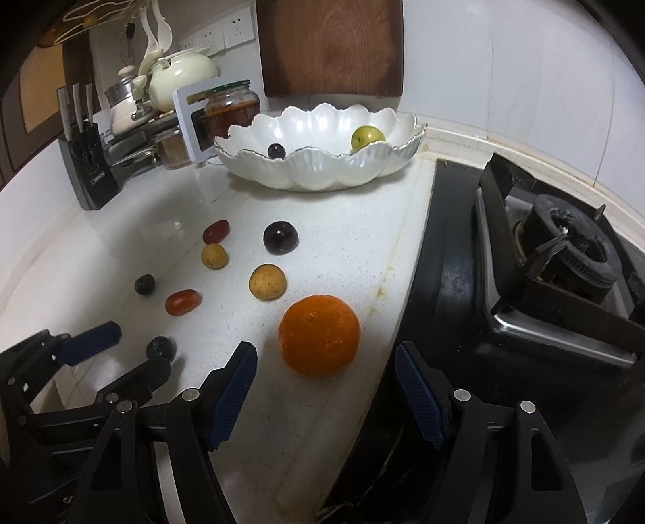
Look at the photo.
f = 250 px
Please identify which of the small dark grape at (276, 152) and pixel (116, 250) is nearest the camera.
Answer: pixel (116, 250)
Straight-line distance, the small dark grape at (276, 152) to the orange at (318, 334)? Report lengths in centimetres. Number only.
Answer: 30.8
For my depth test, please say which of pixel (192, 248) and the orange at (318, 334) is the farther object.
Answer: pixel (192, 248)
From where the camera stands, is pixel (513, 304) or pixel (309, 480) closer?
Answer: pixel (309, 480)
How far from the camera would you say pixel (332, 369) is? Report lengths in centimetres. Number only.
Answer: 11.9
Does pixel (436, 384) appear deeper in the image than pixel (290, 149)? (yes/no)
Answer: No.
